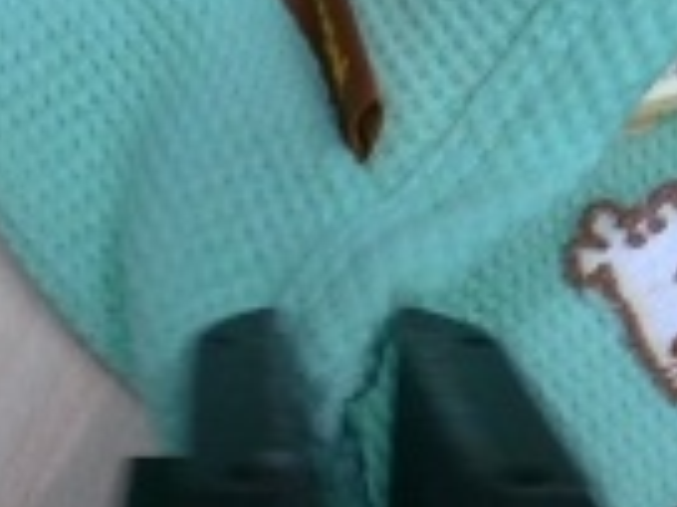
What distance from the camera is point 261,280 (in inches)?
4.10

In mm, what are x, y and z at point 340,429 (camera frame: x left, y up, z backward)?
(0, -16, -96)

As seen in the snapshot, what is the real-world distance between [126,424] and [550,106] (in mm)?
56

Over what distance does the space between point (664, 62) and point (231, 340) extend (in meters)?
0.052

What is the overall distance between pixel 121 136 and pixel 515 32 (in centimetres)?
4.3

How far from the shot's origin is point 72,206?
0.372 ft

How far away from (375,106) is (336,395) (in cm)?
3.3

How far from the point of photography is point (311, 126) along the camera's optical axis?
0.377ft

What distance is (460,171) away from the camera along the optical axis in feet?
0.361

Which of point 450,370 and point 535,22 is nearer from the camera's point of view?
point 450,370

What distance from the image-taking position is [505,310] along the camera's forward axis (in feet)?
0.353

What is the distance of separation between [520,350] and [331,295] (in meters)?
0.019

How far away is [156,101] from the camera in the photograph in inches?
4.64

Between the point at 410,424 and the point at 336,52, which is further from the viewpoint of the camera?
the point at 336,52

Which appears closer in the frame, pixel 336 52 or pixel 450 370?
pixel 450 370

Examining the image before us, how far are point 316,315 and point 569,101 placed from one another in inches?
1.34

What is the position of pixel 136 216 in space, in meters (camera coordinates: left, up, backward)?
(0.021, 0.004, -0.110)

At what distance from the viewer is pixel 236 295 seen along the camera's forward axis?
104 mm

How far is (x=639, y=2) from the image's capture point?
0.371ft

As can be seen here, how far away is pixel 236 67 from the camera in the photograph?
11.8 cm

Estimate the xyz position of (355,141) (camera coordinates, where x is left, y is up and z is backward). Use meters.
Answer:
(-0.001, 0.011, -0.112)
